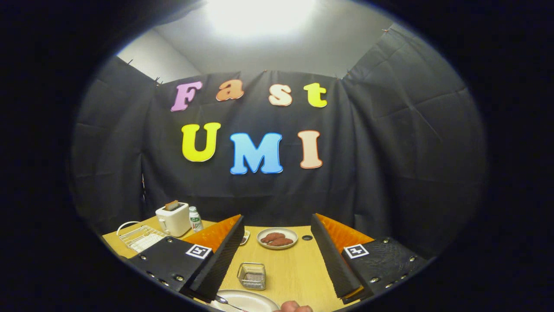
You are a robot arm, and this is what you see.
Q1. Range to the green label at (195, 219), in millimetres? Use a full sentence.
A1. The z-distance from the camera to the green label at (195, 219) is 524 millimetres.

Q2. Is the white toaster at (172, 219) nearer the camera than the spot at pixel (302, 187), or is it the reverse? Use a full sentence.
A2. For the white toaster at (172, 219) versus the spot at pixel (302, 187), closer to the camera is the white toaster at (172, 219).

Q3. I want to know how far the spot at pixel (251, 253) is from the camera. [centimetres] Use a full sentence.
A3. Looking through the camera, the spot at pixel (251, 253) is about 48 centimetres away.

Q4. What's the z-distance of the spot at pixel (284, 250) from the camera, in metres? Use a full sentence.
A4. The estimated depth of the spot at pixel (284, 250) from the camera is 0.51 metres.

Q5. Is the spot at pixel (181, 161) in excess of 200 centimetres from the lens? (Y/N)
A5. N.

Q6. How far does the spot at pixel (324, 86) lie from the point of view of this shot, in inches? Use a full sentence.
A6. Seen from the camera, the spot at pixel (324, 86) lies at a depth of 40 inches.

